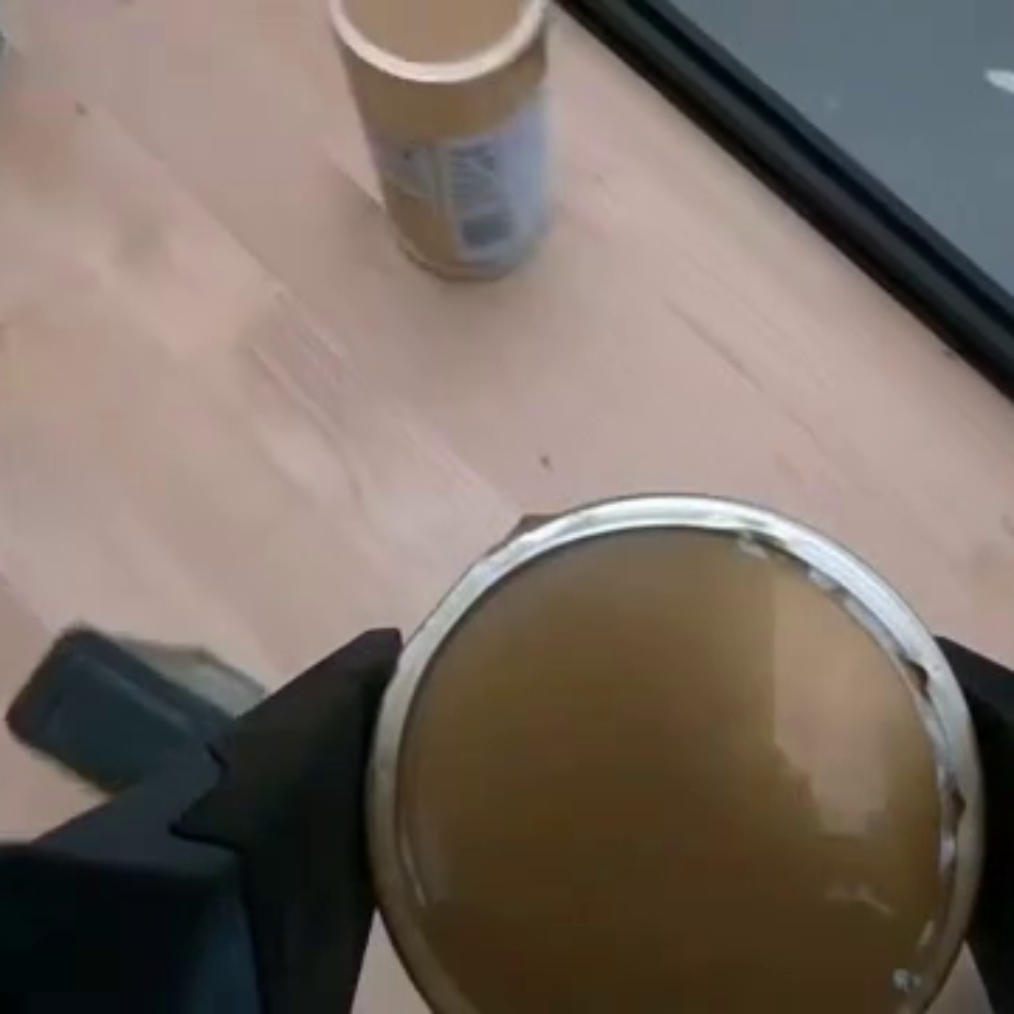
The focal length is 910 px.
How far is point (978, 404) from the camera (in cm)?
33.2
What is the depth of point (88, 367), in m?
0.326
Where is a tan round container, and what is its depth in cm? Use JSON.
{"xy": [674, 801], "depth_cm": 8.1}
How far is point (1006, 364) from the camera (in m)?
0.322
